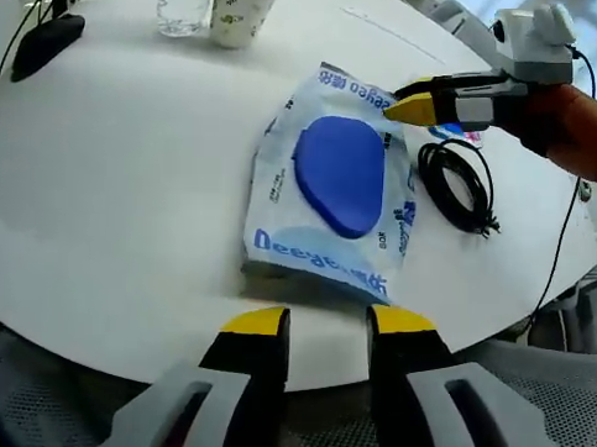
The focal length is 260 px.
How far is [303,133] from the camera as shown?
0.606 feet

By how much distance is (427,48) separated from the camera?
46.4 centimetres

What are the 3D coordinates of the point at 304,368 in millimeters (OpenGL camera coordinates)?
(1, -82, -131)

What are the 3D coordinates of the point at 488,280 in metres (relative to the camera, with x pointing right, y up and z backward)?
(0.190, -0.065, -0.211)

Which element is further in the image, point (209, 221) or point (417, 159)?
point (417, 159)

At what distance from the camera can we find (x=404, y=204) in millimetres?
199

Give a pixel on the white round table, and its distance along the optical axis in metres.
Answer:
[111,184], 0.130 metres

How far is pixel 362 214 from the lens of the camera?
0.175m

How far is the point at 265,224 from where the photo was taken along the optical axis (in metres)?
0.142

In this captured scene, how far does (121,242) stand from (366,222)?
6.11 inches

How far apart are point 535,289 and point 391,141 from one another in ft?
0.984

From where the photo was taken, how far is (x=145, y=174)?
0.141m

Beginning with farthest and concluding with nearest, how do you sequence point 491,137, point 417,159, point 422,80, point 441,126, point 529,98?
point 491,137 → point 441,126 → point 417,159 → point 422,80 → point 529,98

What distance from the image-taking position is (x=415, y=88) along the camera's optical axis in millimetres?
214

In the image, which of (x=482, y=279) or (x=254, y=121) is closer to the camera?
(x=254, y=121)

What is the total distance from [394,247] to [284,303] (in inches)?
3.37

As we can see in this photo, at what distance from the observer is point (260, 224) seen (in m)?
0.140

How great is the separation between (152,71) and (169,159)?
100 millimetres
